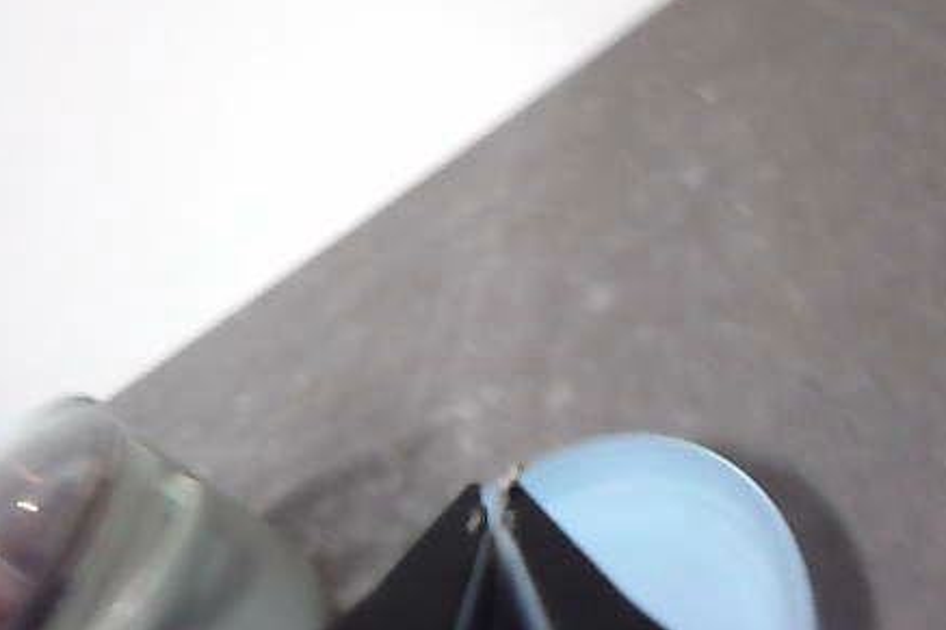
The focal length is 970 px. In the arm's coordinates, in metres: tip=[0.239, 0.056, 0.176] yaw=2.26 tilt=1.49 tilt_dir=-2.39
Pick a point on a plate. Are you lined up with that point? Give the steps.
Plate: at (715, 553)
Spot straight below the gripper: below the image
Gap right in the image ≈ -0.020 m
Gap up in the image ≈ 0.150 m
Image right, in the arm's axes = (cos(yaw), sin(yaw)) = (cos(2.26), sin(2.26)) = (-0.636, 0.772)
Image up, in the arm's axes = (-sin(yaw), cos(yaw)) = (-0.772, -0.636)
Move = gap right · image right + gap up · image up = -0.020 · (-0.636, 0.772) + 0.150 · (-0.772, -0.636) = (-0.103, -0.111) m
Goal = tip + move = (0.239, 0.056) + (-0.103, -0.111) = (0.136, -0.055) m
Distance to move = √((-0.103)² + (-0.111)²) = 0.151 m
Lined up (within 0.02 m)? 0.151 ≥ 0.02, so no
